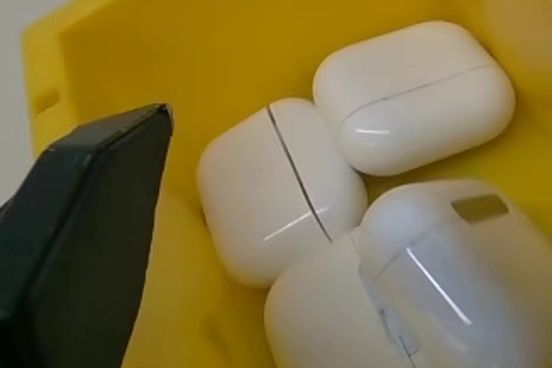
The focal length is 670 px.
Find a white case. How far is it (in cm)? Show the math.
Location: (415, 95)
Endpoints: (328, 125), (498, 66)
Span in the image = sqrt((498 - 328)^2 + (125 - 66)^2) = 180 px
Physical span: about 4.6 cm
Distance = focal length * physical span / span in the image = 670 * 4.6 / 180 = 17.1 cm
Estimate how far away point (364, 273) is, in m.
0.15
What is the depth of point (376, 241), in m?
0.15
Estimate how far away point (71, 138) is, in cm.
8.2
